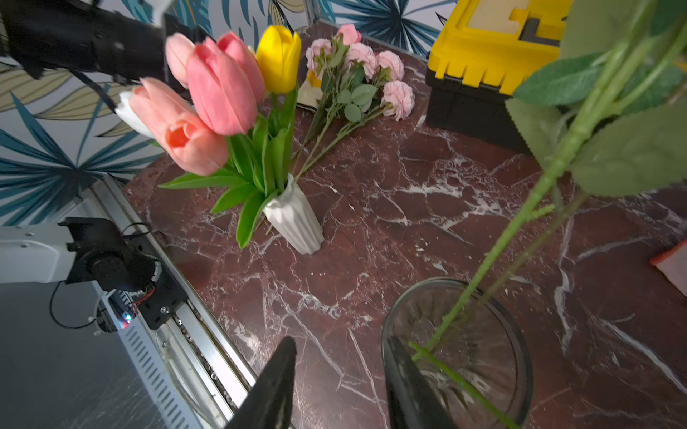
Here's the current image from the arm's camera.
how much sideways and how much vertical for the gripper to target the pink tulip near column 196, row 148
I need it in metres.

0.087m left, 0.054m up

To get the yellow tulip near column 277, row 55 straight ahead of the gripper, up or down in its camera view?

up

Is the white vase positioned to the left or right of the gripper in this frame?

left

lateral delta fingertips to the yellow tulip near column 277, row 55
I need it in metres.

0.047m left

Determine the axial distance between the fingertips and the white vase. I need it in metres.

0.213m

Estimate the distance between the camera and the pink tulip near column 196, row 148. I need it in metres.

0.147m

